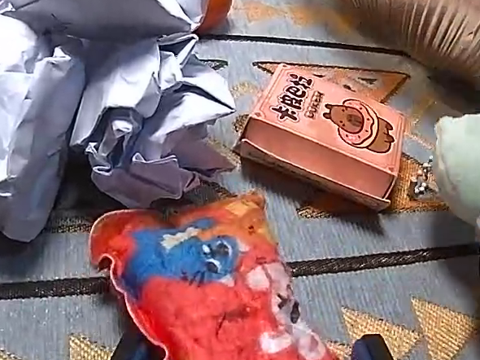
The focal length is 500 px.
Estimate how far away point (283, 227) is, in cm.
16.6
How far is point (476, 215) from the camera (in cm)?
14.4
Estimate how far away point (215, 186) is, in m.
0.170
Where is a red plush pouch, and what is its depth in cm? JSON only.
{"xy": [230, 350], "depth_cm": 11.1}
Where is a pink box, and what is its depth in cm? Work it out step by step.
Pixel: (328, 138)
Opposite edges: (256, 105), (399, 164)
Span in the image = sqrt((399 - 256)^2 + (164 - 105)^2) = 155 px
Physical span: about 5.4 cm
Distance = focal length * physical span / span in the image = 500 * 5.4 / 155 = 17.4 cm
